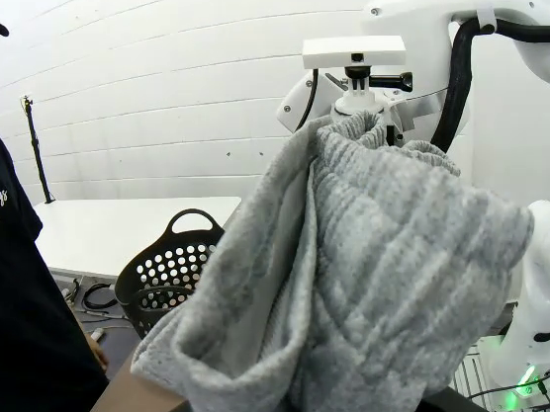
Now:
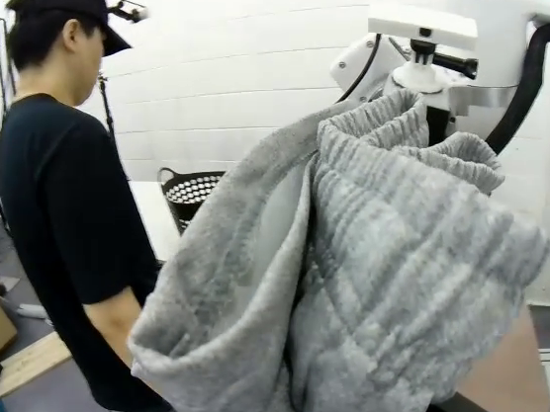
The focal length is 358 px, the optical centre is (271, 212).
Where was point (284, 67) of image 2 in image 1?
[195, 83]
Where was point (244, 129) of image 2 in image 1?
[161, 146]
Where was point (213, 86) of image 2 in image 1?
[131, 105]
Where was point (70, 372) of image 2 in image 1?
hidden
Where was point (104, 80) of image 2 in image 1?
[29, 103]
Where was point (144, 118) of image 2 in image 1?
[71, 140]
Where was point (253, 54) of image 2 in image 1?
[167, 72]
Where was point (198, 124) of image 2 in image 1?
[119, 144]
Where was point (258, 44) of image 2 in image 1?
[171, 62]
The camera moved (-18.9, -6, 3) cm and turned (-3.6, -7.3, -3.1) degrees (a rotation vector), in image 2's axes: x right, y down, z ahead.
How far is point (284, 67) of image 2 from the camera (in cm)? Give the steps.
Match in image 1: (195, 83)
Lens distortion: too large to triangulate
Estimated depth ≈ 163.0 cm
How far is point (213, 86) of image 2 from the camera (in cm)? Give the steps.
Match in image 1: (131, 105)
Lens distortion: too large to triangulate
Estimated depth ≈ 178.5 cm
